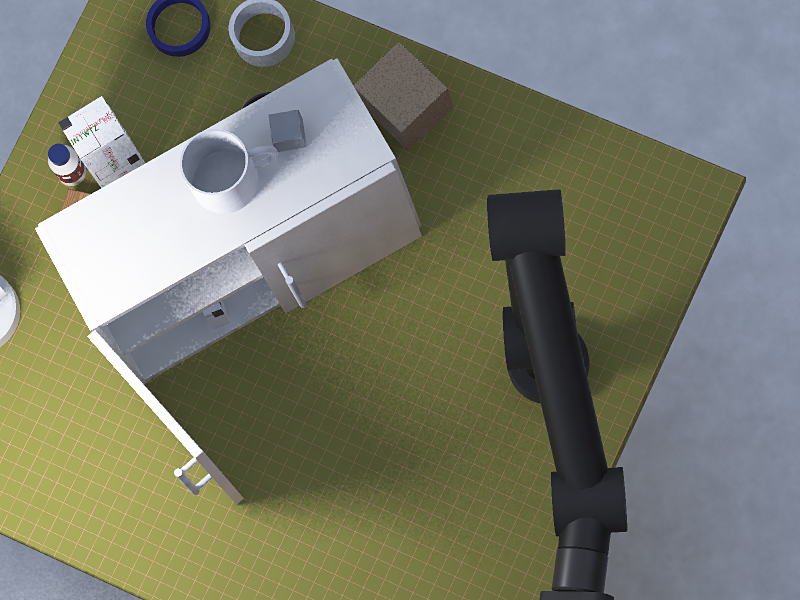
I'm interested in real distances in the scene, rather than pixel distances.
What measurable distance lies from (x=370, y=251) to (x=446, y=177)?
0.574ft

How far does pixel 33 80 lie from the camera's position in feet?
17.899

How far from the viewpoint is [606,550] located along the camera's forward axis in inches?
159.47

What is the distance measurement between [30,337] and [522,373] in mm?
725

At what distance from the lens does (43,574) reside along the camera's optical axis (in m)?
5.224

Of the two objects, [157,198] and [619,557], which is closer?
[157,198]

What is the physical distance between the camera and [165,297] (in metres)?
4.214

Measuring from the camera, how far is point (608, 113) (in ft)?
17.449

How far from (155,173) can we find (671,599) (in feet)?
4.733

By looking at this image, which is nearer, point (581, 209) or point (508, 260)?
point (508, 260)

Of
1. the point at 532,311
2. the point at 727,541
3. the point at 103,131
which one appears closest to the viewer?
the point at 532,311

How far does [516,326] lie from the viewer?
4.104m

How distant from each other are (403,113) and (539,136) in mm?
210

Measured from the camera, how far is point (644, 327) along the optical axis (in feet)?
14.123

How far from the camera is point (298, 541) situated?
4283mm

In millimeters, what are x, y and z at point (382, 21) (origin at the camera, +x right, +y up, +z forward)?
(-31, 498, 5409)

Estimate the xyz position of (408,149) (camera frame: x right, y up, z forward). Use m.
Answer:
(0.012, 0.219, 4.405)

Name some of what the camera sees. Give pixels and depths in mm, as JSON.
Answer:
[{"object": "bottle", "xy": [66, 164], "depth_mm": 4382}]
